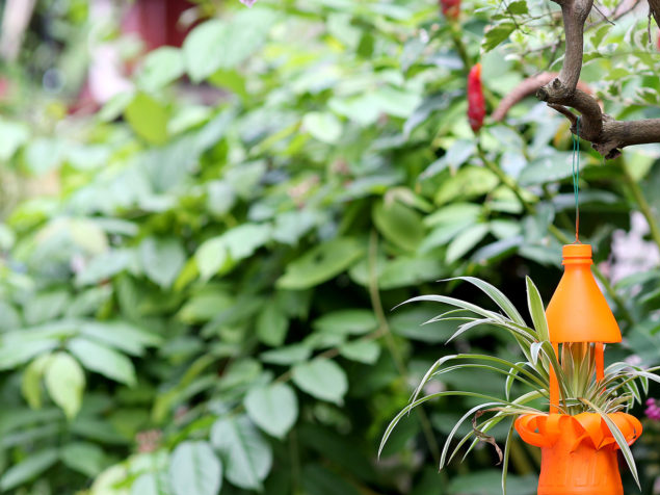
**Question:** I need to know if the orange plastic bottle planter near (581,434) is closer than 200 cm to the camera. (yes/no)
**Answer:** yes

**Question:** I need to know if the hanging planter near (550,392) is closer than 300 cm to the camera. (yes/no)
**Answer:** yes

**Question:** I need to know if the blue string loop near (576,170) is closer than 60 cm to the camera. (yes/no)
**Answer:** no

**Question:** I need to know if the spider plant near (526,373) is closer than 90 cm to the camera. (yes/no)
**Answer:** no

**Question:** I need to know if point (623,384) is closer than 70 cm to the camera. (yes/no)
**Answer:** no

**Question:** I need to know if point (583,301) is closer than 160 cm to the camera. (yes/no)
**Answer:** yes

